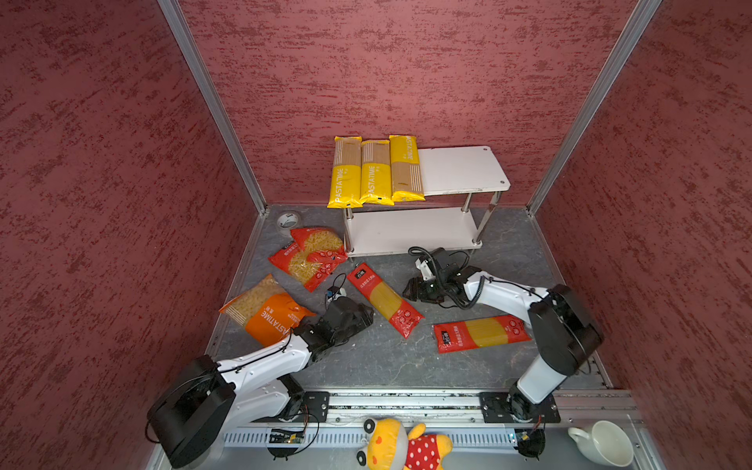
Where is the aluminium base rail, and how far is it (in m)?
(326, 437), 0.715 m
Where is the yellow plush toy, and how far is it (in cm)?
(388, 444), 64.2 cm
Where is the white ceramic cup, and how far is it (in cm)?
(606, 443), 69.0 cm
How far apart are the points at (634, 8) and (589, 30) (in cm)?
10.2
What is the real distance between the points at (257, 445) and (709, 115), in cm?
126.9
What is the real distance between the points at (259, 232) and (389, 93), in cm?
73.6
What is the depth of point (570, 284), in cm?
103.3
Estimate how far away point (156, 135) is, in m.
0.696
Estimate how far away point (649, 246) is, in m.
0.725
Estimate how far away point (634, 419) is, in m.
0.746
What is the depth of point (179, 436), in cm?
40.8
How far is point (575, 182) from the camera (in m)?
1.002
